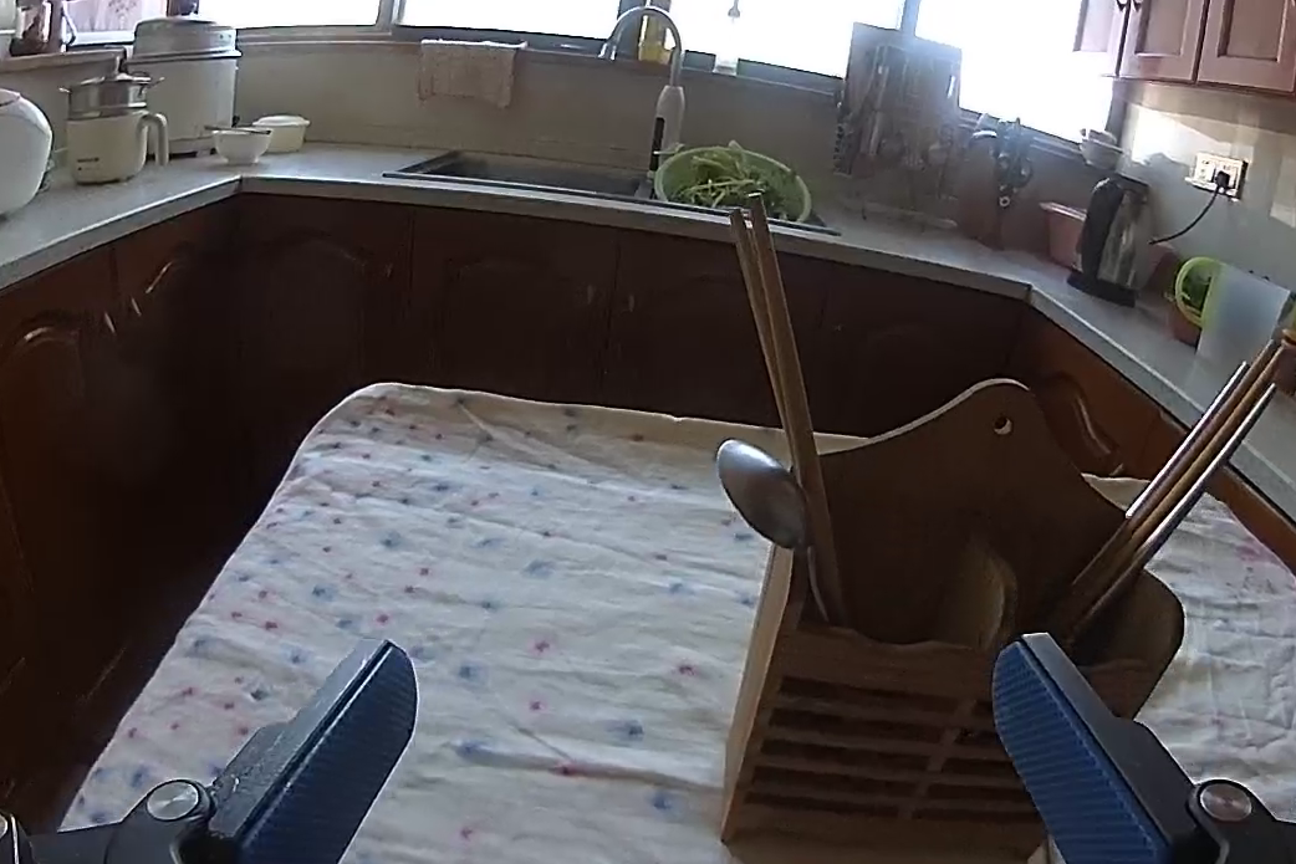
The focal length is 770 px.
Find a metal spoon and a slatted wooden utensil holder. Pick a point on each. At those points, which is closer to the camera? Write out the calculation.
Metal spoon: at (766, 491), depth ≈ 20.0 cm
Slatted wooden utensil holder: at (897, 734), depth ≈ 24.4 cm
Comparison: 20.0 < 24.4
Closer to the camera: metal spoon
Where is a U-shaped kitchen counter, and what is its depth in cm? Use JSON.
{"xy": [111, 211], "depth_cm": 83.7}
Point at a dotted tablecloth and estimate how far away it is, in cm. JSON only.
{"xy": [509, 560], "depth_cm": 41.7}
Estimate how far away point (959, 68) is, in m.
1.559
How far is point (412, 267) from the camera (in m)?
1.217
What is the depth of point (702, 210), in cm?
125.7
